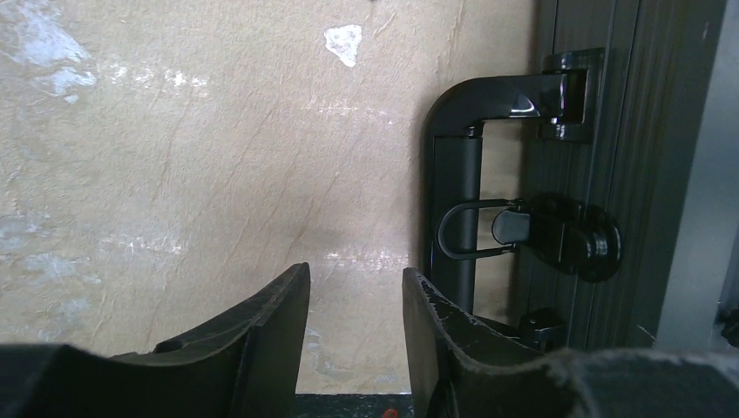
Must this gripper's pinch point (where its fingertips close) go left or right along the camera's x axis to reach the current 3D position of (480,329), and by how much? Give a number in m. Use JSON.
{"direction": "right", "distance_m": 0.031}

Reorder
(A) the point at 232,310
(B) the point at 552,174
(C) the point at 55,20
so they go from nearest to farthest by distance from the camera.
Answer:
(A) the point at 232,310 < (C) the point at 55,20 < (B) the point at 552,174

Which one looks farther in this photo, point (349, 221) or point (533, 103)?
point (349, 221)

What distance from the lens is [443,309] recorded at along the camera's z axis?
9.6cm

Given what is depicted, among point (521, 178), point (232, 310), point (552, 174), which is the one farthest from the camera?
point (521, 178)

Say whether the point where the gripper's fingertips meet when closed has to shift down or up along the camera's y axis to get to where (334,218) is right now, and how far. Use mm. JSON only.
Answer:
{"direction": "up", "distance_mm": 21}

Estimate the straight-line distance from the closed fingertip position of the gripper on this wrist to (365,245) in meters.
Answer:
0.04

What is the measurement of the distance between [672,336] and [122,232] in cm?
22.0

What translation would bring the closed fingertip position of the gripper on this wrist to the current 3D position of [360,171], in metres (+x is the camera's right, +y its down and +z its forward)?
(0.001, -0.043, 0.033)

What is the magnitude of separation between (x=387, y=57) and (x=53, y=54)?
0.424ft

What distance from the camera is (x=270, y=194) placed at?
0.17 m

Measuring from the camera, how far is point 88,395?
3.7 cm

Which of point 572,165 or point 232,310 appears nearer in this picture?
point 232,310

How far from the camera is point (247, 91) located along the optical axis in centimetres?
15.9

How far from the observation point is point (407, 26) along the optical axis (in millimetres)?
171

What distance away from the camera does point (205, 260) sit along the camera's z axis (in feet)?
0.56

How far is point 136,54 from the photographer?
0.473ft

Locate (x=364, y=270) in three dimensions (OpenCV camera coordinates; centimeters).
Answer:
(-0.5, 3.1, 19.5)

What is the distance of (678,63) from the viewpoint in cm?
12.0

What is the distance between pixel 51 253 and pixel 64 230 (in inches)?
0.44

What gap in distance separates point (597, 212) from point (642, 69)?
55mm

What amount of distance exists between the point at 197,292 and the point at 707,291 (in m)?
0.20

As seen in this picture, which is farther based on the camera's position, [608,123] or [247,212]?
[247,212]

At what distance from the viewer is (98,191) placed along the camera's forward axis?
15.2cm

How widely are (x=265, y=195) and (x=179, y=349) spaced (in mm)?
109

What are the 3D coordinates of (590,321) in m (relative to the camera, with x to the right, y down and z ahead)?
(0.096, 0.049, 0.166)

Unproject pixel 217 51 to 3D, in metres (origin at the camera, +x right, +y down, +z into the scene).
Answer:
(-0.064, -0.065, 0.152)
